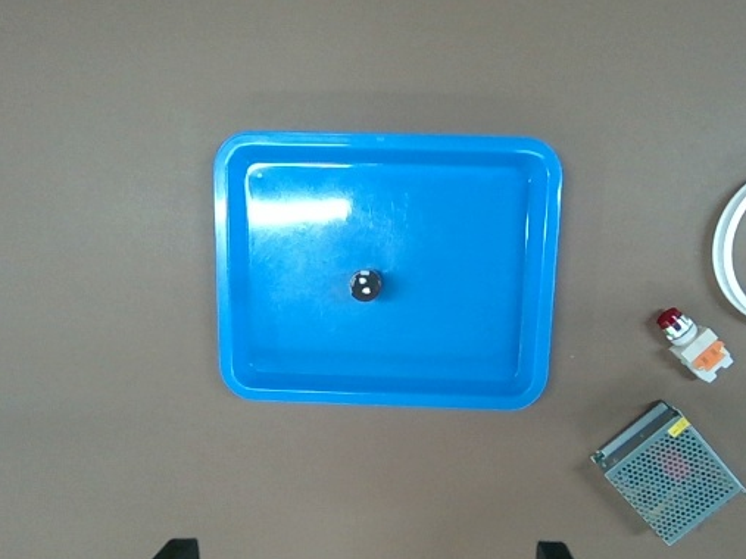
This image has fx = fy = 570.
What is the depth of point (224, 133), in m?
0.568
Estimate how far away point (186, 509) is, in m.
0.644
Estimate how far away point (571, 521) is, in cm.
63.4
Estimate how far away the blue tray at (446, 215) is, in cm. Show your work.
Physical span ≈ 33.4 cm
Edges: (216, 267), (555, 273)
Span in pixels = √((555 - 216)² + (273 - 267)²) = 339 px
Distance from the camera = focal length × physical span / span in pixels = 570 × 33.4 / 339 = 56.2 cm
